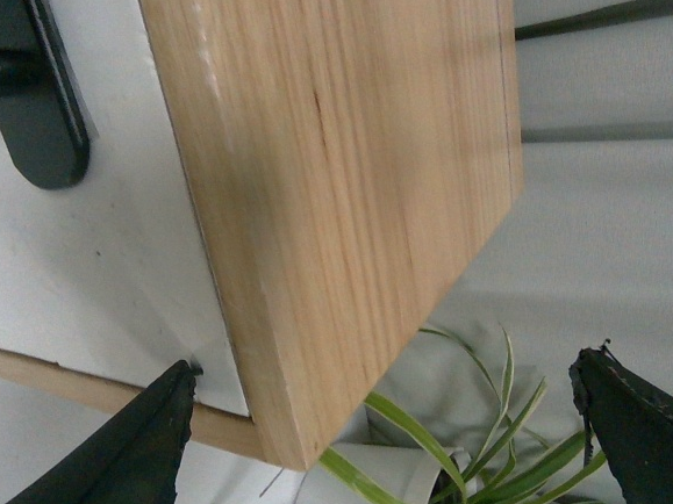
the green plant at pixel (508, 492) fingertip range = 39.0 centimeters
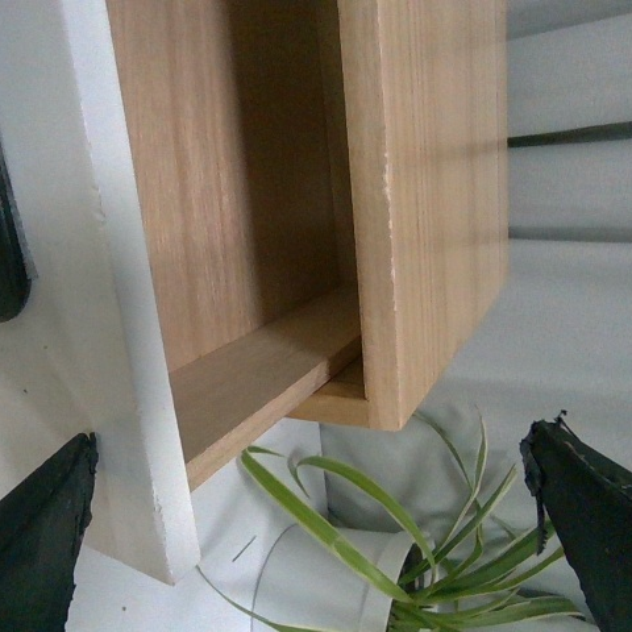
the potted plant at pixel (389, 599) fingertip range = 37.7 centimeters
